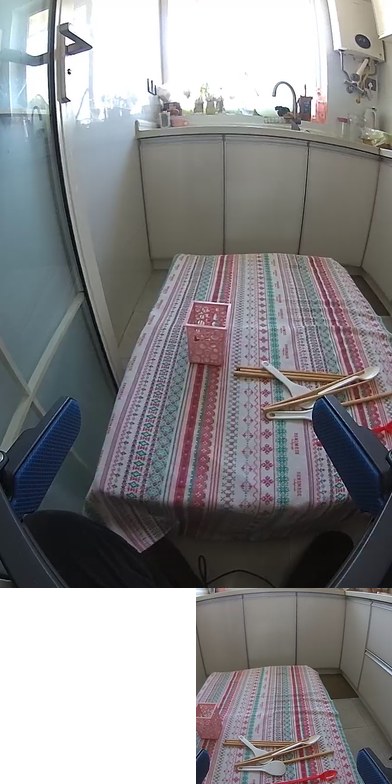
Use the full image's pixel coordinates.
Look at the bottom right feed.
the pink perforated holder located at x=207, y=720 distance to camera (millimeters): 474
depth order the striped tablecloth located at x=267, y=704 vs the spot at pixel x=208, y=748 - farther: striped tablecloth located at x=267, y=704
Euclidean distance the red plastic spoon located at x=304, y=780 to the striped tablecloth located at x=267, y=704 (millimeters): 367
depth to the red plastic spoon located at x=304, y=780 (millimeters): 414
